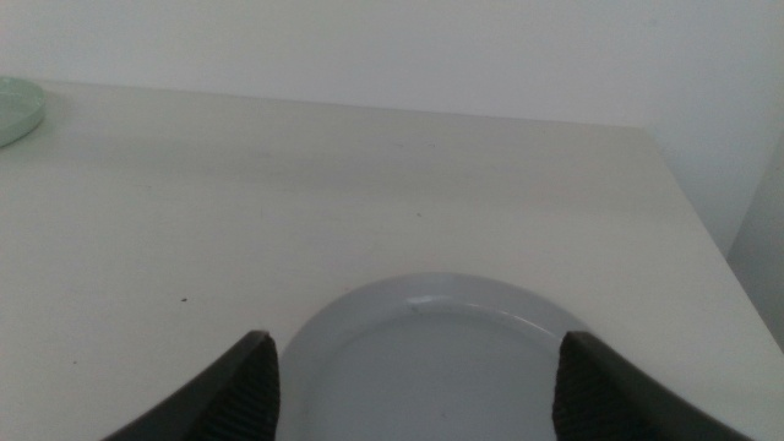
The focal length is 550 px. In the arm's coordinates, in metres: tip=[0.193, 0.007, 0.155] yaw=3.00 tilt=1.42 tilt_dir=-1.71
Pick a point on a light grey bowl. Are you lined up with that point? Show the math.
Light grey bowl: at (442, 355)
Going straight down, the gripper lands: below the image
Error right in the image ≈ 0.023 m
Error up in the image ≈ 0.147 m
Image right, in the arm's axes = (cos(yaw), sin(yaw)) = (cos(3.00), sin(3.00)) = (-0.990, 0.141)
Image up, in the arm's axes = (-sin(yaw), cos(yaw)) = (-0.141, -0.990)
Move = error right * image right + error up * image up = 0.023 * (-0.990, 0.141) + 0.147 * (-0.141, -0.990) = (-0.043, -0.142) m
New position = tip + move = (0.193, 0.007) + (-0.043, -0.142) = (0.150, -0.135) m
Distance to move = sqrt((-0.043)^2 + (-0.142)^2) = 0.148 m
Lined up (within 0.02 m)? 0.148 >= 0.02, so no
